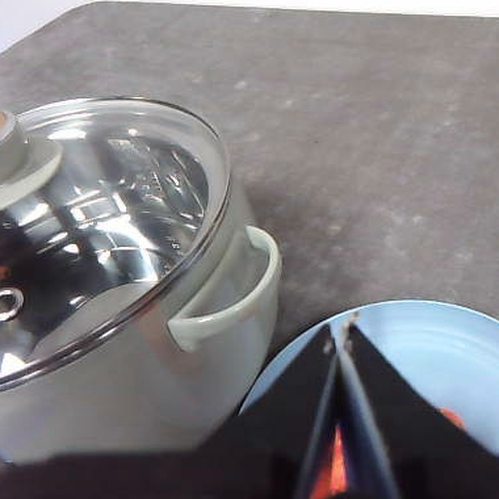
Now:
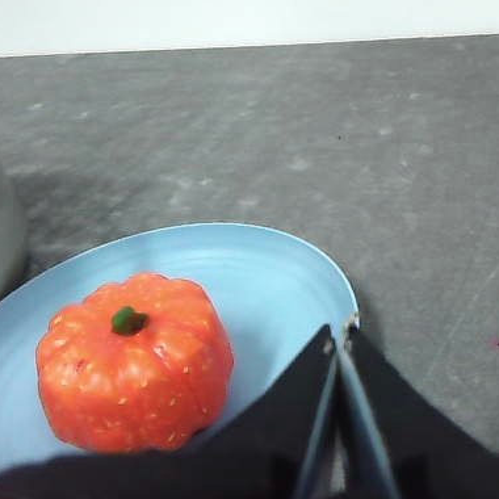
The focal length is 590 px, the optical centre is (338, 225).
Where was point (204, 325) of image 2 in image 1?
hidden
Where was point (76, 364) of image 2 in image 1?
out of view
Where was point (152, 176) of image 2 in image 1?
[365, 202]
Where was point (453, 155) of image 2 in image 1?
out of view
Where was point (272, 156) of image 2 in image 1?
[483, 193]
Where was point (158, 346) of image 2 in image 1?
hidden
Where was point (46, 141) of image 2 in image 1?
[258, 136]
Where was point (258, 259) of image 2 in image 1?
[486, 347]
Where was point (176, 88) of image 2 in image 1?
[373, 74]
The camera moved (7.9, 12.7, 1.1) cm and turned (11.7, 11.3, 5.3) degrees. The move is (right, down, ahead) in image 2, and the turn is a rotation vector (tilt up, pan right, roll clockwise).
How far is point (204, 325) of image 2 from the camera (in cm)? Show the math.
Same point in image 1: hidden, so can't triangulate
Depth by eye ≈ 24.8 cm
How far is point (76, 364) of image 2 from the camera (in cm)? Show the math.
Same point in image 1: out of view, so can't triangulate
Depth by eye ≈ 23.0 cm
